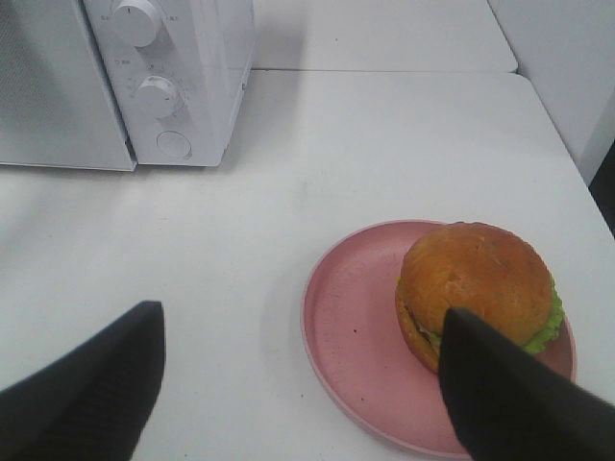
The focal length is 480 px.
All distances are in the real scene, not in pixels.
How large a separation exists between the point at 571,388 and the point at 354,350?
0.32m

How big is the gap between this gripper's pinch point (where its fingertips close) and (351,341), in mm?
289

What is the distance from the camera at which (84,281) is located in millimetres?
449

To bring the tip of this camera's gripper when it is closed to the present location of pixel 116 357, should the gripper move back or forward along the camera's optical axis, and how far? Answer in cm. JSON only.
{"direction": "back", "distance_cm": 3.4}

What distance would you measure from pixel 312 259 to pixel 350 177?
4.88 inches

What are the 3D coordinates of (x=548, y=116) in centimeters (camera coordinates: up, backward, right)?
(12.1, -61.4, 30.4)

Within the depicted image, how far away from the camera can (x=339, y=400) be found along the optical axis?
35.1 cm

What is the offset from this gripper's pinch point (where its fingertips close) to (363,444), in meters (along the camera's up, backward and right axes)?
(-0.135, -0.226, 0.040)

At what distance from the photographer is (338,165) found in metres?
0.56

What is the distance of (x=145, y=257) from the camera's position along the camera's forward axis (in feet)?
1.53

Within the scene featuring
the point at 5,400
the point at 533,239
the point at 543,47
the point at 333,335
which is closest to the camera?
the point at 5,400

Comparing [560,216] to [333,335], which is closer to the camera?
[333,335]

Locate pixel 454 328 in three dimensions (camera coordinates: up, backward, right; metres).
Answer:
(-0.027, -0.113, 0.034)

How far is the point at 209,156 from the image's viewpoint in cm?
51.8

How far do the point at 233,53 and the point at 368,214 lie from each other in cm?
25.1

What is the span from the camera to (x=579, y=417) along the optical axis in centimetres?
7.5

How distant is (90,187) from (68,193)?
0.02m

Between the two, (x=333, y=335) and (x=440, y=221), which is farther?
(x=440, y=221)

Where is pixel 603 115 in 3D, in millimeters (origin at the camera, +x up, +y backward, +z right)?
(102, -509, 311)

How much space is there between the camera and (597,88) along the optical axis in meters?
0.52

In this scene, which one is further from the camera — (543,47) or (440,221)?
(543,47)

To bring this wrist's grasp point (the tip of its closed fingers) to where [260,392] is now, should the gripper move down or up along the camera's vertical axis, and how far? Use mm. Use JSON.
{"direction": "down", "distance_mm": 108}

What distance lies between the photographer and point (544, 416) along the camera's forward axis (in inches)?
3.11

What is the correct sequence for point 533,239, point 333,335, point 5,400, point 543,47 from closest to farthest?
point 5,400 → point 333,335 → point 533,239 → point 543,47

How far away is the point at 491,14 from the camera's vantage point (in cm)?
80.3

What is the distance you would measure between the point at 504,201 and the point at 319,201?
0.642 ft

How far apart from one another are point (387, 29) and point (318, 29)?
0.11 metres
